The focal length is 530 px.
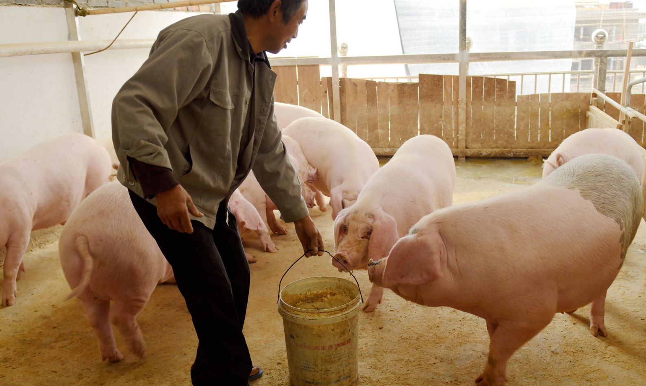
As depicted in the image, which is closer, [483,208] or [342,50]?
[483,208]

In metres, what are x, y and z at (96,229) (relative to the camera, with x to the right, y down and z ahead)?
(-1.28, 0.21, 2.98)

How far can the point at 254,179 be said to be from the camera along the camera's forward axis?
5.05 meters

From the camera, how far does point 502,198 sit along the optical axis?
8.69ft

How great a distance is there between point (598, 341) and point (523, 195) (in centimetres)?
117

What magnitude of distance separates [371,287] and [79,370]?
6.72 ft

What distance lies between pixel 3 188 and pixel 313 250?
9.87ft

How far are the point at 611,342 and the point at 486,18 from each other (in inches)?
259

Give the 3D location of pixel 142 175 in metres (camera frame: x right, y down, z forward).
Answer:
(-0.62, -0.06, 1.82)

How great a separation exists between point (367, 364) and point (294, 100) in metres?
6.50

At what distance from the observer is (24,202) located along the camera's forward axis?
442 centimetres

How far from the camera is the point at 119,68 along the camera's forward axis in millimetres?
6791

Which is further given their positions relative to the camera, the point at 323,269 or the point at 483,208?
the point at 323,269

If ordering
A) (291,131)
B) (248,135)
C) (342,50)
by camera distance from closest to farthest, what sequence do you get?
(248,135) < (291,131) < (342,50)

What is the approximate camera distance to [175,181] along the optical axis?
1852 mm

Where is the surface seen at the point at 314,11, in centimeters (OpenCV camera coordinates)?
(-17, -373, 1089)

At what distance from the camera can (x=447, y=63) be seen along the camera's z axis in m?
8.45

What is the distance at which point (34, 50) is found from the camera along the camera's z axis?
5.24 m

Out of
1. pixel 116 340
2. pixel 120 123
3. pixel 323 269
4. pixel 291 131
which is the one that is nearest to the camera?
pixel 120 123

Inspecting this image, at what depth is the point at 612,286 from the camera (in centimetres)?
384

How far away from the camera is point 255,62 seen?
2.32 metres

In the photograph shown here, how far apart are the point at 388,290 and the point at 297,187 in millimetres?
1541
